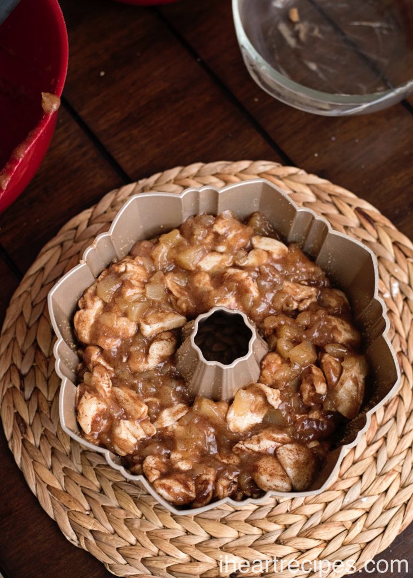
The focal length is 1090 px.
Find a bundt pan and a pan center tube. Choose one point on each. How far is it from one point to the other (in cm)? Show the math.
Bundt pan: pixel (291, 228), depth ≈ 83.8 cm
Pan center tube: pixel (220, 354), depth ≈ 82.0 cm
Difference in the image plane ≈ 11.1 cm
Depth difference = 83.8 - 82.0 = 1.8 cm
Distance = √(difference in the image plane² + depth difference²) = √(11.1² + 1.8²) = 11.2 cm
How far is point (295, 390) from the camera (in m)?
0.802
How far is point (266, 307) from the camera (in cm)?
82.2
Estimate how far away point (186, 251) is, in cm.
82.8
